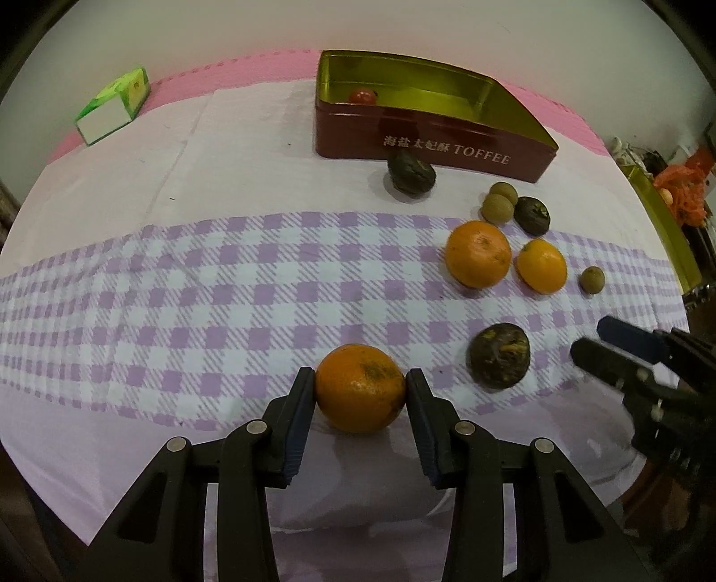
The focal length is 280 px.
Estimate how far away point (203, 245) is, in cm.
16.0
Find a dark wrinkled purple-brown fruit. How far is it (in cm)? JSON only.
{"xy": [498, 354], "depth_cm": 13.2}
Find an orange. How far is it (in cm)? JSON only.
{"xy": [359, 383], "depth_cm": 10.1}
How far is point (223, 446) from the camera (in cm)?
6.5
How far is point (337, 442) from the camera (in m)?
0.126
